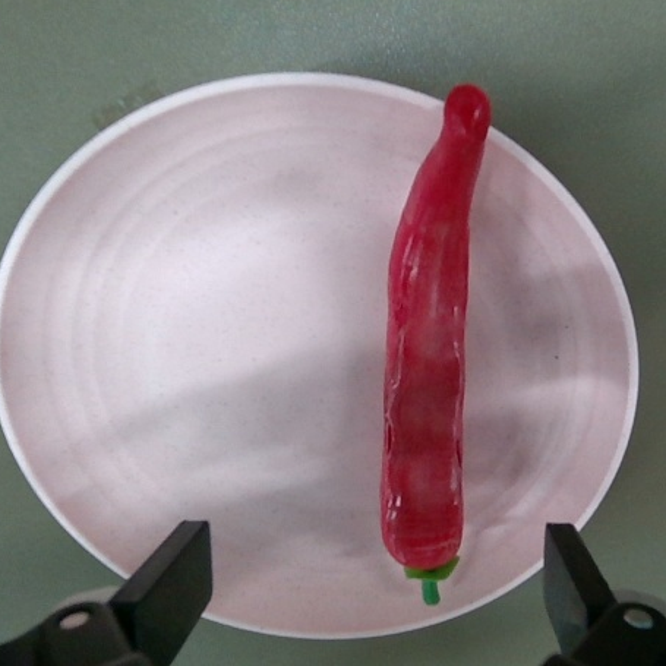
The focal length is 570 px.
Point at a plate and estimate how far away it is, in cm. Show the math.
Position in the image: (188, 313)
Opposite edges: (26, 210), (600, 497)
Apparent size = √((600 − 26)² + (497 − 210)²) = 642 px
Actual size ≈ 19.2 cm
Depth = focal length × actual size / apparent size = 570 × 19.2 / 642 = 17.0 cm
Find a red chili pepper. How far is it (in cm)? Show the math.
Position in the image: (429, 264)
Opposite edges: (386, 340), (462, 345)
Apparent size = √((462 − 386)² + (345 − 340)²) = 76 px
Actual size ≈ 2.2 cm
Depth = focal length × actual size / apparent size = 570 × 2.2 / 76 = 16.5 cm
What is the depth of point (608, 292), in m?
0.164
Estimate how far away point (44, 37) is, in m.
0.160
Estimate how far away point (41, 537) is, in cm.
22.6
